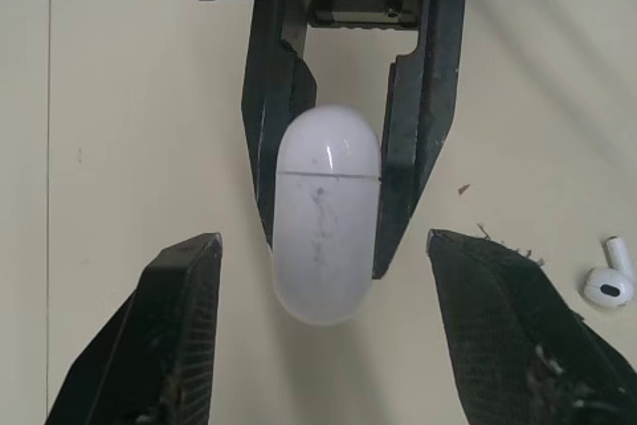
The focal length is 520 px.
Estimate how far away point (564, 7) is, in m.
0.280
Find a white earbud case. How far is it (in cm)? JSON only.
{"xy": [323, 212], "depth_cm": 9.4}
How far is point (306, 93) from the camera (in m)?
0.134
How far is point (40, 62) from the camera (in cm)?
38.4
